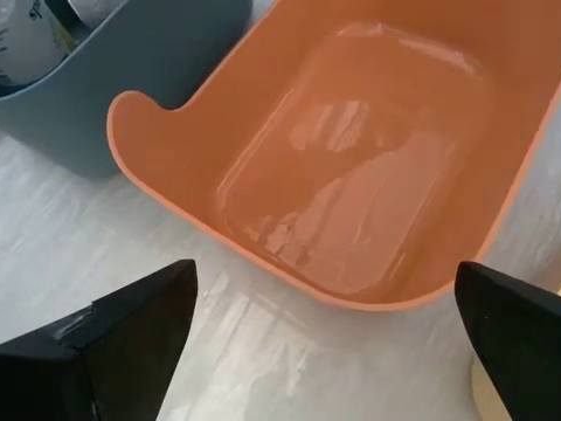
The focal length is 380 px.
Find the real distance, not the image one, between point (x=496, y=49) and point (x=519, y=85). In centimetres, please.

~4.2 cm

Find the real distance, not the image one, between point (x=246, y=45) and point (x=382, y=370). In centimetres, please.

~23.0 cm

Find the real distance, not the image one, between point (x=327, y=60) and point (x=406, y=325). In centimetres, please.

~22.9 cm

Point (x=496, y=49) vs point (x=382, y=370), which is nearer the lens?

point (x=382, y=370)

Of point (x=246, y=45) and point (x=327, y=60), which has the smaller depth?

point (x=246, y=45)

